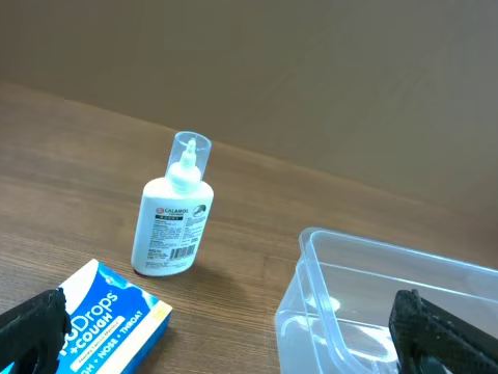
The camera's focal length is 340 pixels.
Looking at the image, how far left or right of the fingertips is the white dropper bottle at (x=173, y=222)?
Left by 0.048 m.
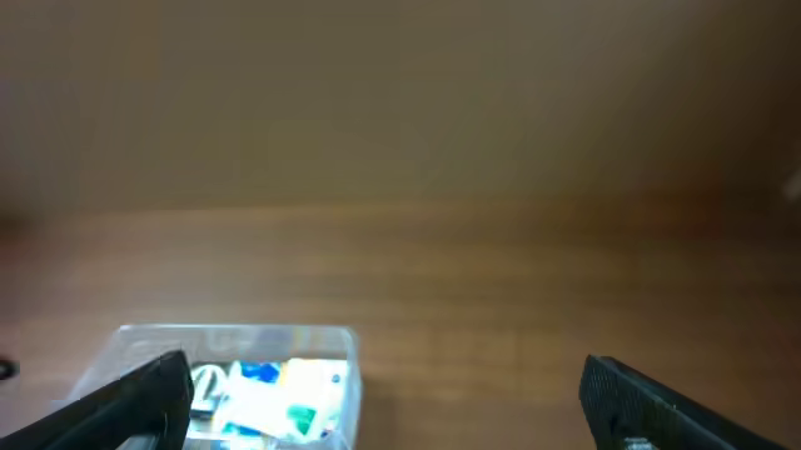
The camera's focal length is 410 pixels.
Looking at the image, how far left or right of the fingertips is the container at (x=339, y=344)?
Left by 0.069 m.
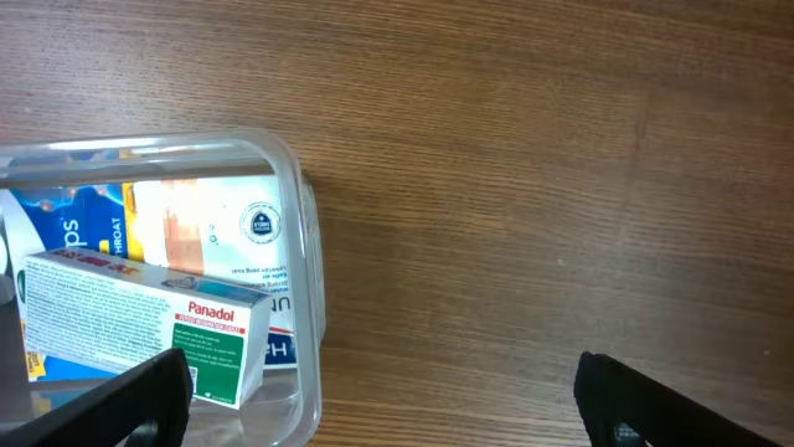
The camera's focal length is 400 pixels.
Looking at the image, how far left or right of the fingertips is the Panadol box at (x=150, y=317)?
Left by 0.112 m.
